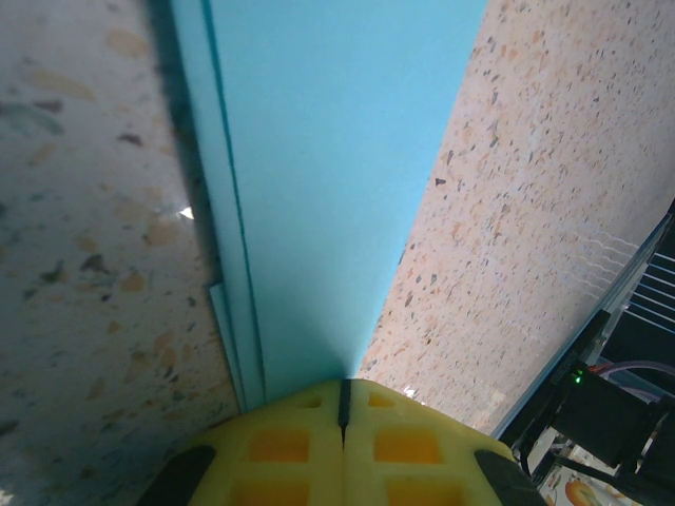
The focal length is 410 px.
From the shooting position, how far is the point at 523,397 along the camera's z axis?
31.4 centimetres

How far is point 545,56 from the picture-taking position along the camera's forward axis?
0.096m

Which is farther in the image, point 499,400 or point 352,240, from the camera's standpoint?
point 499,400

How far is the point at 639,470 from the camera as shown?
308mm

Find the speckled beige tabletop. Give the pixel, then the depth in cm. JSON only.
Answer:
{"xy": [95, 264], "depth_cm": 4.4}

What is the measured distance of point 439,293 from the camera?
4.42 inches

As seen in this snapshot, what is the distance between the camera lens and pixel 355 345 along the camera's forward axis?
0.292 ft

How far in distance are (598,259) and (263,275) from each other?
11.26 inches

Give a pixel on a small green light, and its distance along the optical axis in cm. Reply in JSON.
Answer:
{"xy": [578, 378], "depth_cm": 35.9}

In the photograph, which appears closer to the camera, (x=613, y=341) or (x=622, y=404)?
(x=622, y=404)

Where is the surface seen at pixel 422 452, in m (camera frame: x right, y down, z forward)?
(0.015, 0.034, 0.070)

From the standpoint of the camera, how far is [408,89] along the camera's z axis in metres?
0.064

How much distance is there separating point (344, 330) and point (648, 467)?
0.351 meters

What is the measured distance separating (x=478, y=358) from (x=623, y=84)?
11.7 centimetres

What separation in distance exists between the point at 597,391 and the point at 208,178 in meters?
0.403

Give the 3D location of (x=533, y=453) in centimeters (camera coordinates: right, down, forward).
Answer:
(17.0, 17.5, 35.4)

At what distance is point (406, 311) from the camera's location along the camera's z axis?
103mm

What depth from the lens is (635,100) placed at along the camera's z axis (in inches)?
6.58

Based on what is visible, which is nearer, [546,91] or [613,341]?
[546,91]
